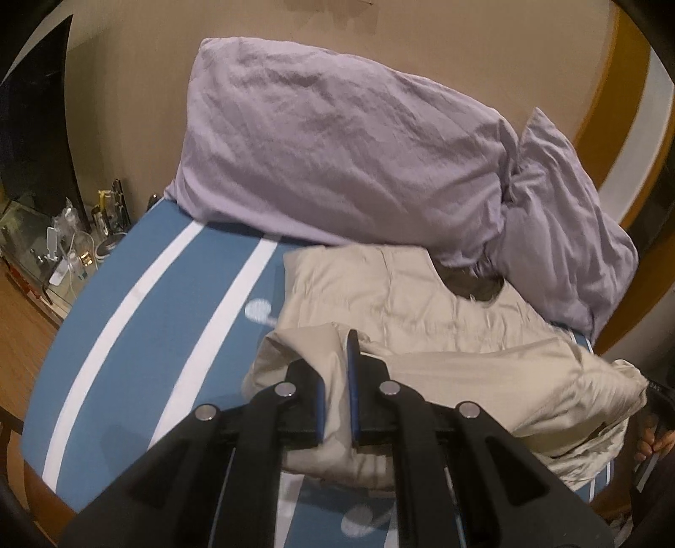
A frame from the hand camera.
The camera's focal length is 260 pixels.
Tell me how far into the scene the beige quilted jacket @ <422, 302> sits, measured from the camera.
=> About 31.9 centimetres
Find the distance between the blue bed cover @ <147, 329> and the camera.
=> About 25.5 centimetres
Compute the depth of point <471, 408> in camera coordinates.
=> About 6.3 centimetres
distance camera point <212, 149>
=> About 34.4 centimetres
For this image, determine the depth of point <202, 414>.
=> About 6.2 centimetres
